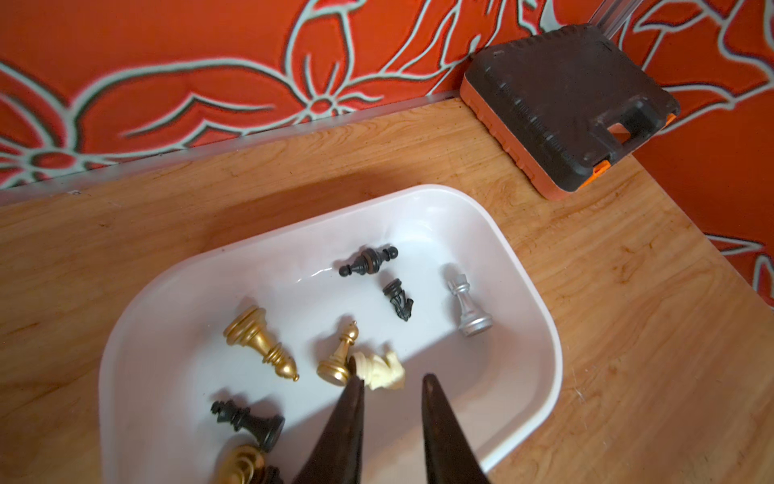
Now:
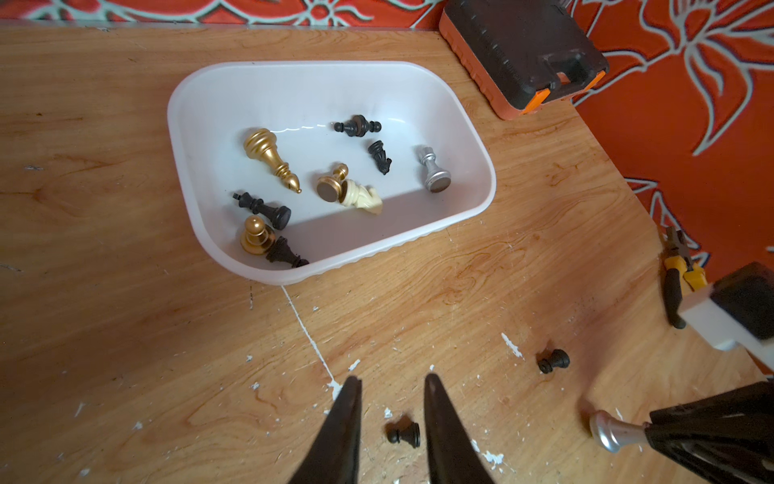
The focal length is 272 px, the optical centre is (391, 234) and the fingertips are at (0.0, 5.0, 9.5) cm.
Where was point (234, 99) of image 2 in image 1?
[208, 288]
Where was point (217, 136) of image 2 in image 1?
[193, 329]
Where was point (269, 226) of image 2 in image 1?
[254, 450]
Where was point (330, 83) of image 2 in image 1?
[330, 232]
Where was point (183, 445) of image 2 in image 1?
out of view
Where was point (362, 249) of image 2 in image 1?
out of view
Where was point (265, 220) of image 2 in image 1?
[249, 443]
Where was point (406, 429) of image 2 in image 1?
out of view
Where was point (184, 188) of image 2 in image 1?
out of view
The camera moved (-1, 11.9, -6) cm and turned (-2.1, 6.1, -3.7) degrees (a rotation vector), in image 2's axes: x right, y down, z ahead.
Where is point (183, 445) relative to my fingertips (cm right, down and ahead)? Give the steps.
Match in image 1: out of view, so can't triangulate
Depth ~ 16.8 cm
Right of the camera ~ -12.9 cm
Down from the camera ~ 12.3 cm
Offset = (right, down, depth) - fingertips = (-12.9, 12.3, 16.8) - (0.0, 5.0, 9.5) = (-12.9, 7.3, 7.3) cm
Would closing now pinch that exact spot? no
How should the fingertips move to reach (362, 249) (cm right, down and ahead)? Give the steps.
Match in image 1: out of view, so can't triangulate
Depth ~ 18.3 cm
Right of the camera = (x - centre x) * depth / focal length = (362 - 391) * 18.3 / 272 = -2.0 cm
Down from the camera = (y - centre y) * depth / focal length = (249 - 234) * 18.3 / 272 = 1.0 cm
Offset = (right, down, depth) - fingertips = (-2.0, 1.0, 18.3) - (0.0, 5.0, 9.5) = (-2.0, -4.0, 8.8) cm
Would closing now pinch that exact spot? no
